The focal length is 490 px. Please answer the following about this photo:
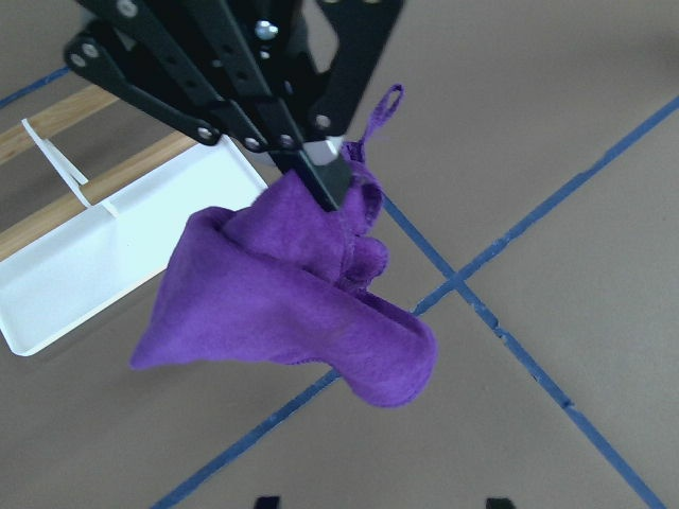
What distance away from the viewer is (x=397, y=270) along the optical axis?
16.55 inches

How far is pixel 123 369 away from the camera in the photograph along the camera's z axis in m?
0.391

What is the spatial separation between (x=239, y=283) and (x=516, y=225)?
0.340 meters

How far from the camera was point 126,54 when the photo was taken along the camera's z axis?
14.5cm

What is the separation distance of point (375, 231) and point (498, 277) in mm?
112

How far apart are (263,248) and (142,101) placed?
0.196 ft

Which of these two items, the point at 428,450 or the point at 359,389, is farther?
the point at 428,450

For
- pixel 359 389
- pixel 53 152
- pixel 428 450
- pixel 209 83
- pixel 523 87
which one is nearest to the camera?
pixel 209 83

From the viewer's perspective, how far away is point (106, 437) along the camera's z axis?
14.68 inches

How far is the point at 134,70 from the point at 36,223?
0.224 metres

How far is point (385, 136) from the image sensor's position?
1.532ft

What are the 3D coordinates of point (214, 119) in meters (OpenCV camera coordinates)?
(-0.040, -0.042, 0.155)

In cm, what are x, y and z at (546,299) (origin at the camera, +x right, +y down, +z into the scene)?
(17.4, 3.9, 41.3)

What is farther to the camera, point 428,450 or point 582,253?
point 582,253

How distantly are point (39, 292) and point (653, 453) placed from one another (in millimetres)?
507

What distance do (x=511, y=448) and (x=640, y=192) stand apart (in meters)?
0.261

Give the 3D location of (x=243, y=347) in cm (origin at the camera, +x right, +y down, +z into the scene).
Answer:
(-3.4, 3.3, 17.0)

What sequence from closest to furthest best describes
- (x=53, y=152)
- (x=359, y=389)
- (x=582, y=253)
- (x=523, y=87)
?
(x=359, y=389) → (x=53, y=152) → (x=582, y=253) → (x=523, y=87)

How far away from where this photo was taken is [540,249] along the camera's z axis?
0.429 m

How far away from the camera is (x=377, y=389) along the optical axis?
178 millimetres

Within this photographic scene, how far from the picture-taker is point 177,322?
0.527 ft

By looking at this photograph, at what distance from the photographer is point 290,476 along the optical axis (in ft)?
1.195
